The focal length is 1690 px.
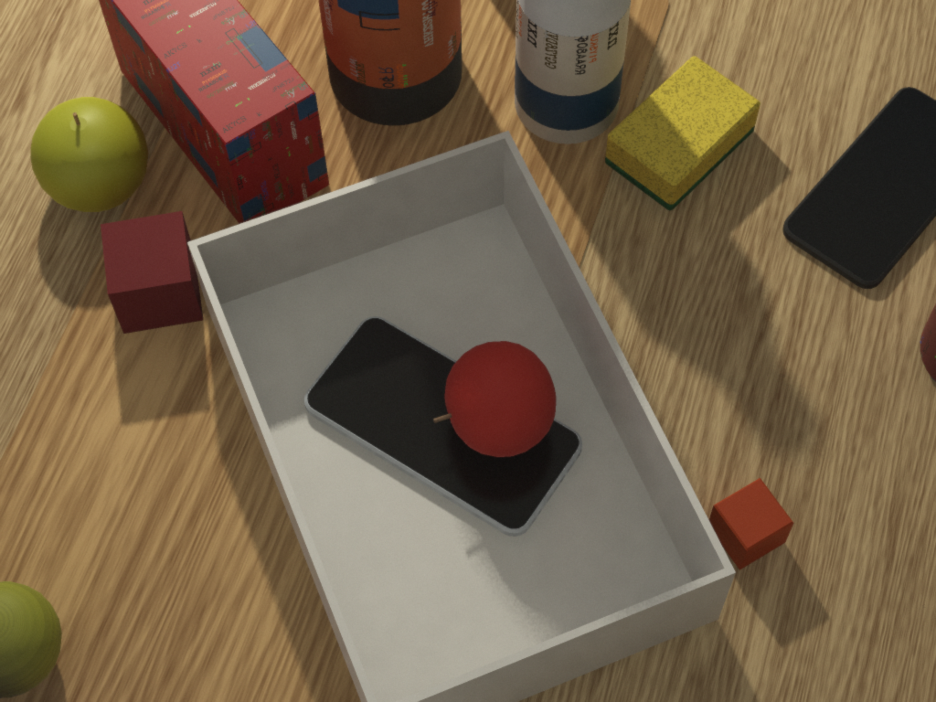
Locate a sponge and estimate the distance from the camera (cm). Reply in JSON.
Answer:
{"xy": [682, 132], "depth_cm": 105.4}

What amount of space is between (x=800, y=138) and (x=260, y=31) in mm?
352

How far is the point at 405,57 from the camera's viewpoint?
1.035 meters

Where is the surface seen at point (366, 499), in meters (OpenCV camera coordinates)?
(-0.059, 0.085, 0.973)

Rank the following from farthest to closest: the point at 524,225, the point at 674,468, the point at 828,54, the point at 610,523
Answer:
the point at 828,54
the point at 524,225
the point at 610,523
the point at 674,468

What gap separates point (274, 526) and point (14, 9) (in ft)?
1.393

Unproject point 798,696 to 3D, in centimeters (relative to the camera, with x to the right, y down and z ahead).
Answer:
(18.0, 18.8, 92.1)

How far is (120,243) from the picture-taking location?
3.282 ft

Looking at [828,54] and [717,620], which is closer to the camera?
[717,620]

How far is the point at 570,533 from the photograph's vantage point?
0.962m

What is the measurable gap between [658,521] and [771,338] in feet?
0.464

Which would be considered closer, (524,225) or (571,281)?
(571,281)

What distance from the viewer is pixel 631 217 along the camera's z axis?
106.4cm

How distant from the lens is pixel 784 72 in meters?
1.115

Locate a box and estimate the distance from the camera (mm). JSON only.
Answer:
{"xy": [223, 99], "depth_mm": 987}

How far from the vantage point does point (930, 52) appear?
1121mm

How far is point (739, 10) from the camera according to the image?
3.738ft

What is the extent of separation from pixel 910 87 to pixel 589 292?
299mm

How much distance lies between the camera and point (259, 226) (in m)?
0.977
